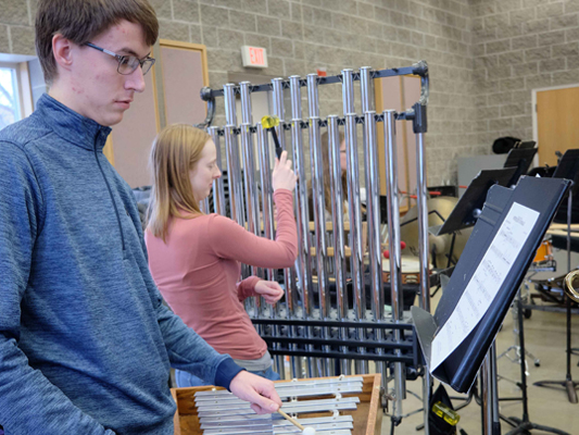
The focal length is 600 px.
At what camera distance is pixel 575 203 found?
5113 mm

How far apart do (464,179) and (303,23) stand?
133 inches

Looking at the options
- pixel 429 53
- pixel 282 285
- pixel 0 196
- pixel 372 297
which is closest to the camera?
pixel 0 196

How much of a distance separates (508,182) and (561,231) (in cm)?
167

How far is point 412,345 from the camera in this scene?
1.87 metres

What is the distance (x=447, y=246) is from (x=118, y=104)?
14.2 feet

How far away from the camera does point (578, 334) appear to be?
4454mm

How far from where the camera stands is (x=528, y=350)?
163 inches

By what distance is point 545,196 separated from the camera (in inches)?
35.6

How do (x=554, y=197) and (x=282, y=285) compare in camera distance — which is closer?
(x=554, y=197)

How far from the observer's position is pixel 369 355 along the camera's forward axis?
1.95 meters

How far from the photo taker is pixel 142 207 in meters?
3.15

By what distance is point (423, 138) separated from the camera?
184 cm

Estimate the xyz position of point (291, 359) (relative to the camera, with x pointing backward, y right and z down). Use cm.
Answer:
(-213, 1, 50)

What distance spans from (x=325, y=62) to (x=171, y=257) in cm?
469

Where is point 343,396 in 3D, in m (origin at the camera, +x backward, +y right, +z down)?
(-1.36, 0.12, 0.40)

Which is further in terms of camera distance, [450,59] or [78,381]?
[450,59]

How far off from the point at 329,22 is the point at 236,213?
4.48 meters

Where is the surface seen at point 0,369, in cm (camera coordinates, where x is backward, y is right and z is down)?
(-75, -37, 20)

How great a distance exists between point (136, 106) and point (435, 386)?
8.60 ft

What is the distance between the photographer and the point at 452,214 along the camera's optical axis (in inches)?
94.0

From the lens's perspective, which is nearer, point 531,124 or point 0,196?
point 0,196

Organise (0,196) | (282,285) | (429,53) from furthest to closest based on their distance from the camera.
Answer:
(429,53)
(282,285)
(0,196)
